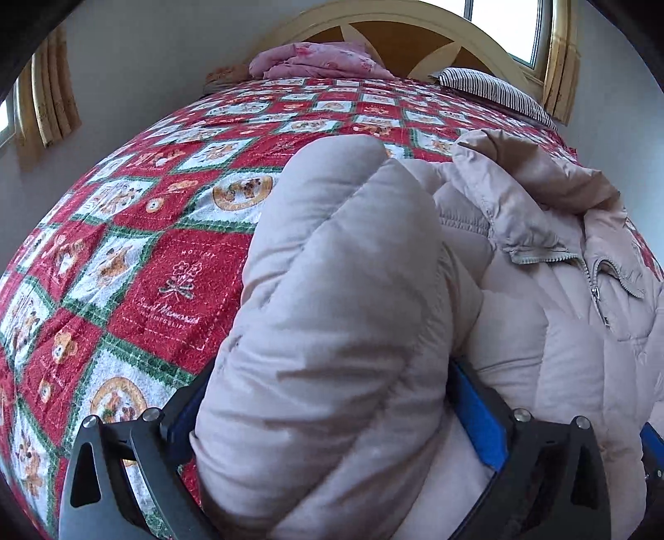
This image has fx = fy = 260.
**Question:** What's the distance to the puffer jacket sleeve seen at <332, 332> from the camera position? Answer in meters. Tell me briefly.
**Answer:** The depth of the puffer jacket sleeve seen at <332, 332> is 0.061 m.

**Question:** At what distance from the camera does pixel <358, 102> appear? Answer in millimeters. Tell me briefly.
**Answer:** The distance between the lens and pixel <358, 102> is 434 mm.

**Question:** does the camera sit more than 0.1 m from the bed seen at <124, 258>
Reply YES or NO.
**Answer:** YES

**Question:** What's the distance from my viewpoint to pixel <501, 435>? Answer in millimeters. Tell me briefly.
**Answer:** The depth of pixel <501, 435> is 53 mm.

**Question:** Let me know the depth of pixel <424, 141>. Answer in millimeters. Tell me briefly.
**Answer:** Pixel <424, 141> lies at roughly 289 mm from the camera.

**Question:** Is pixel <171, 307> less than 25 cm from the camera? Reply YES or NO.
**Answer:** YES

